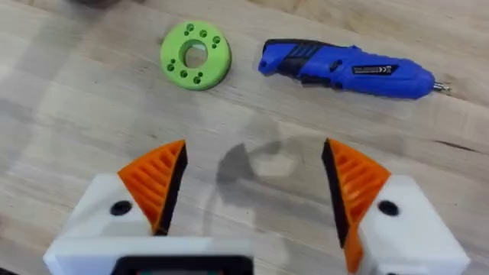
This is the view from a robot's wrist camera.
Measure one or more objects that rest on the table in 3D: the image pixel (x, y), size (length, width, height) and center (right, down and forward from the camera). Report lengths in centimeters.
blue electric screwdriver: [309, 62]; [21.5, 5.0, 4.2]; [12.8, -8.0, 34.0] cm
green plastic ring: [182, 37]; [8.9, 8.6, 2.2]; [-6.1, -10.5, 36.7] cm

